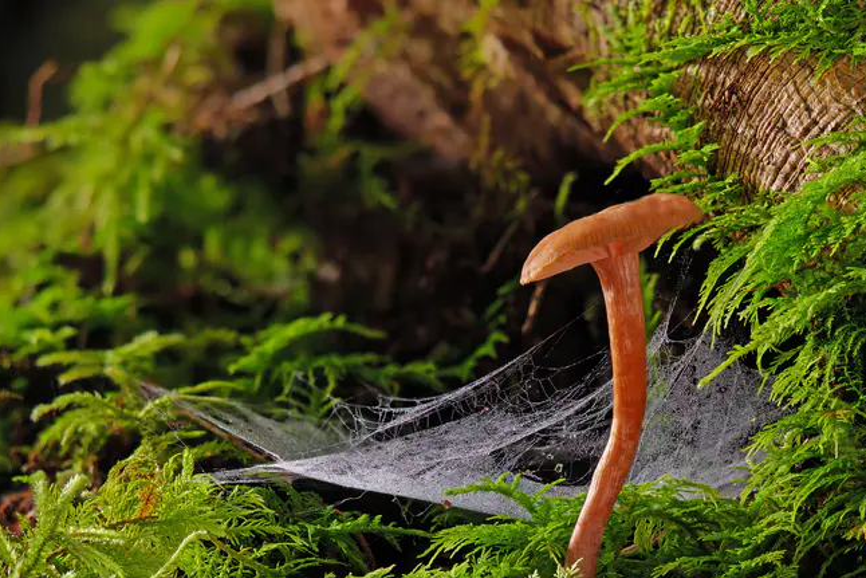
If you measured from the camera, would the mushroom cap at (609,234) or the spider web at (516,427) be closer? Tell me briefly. Looks like the mushroom cap.
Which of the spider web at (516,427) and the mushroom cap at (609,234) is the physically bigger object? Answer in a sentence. The spider web is the bigger object.
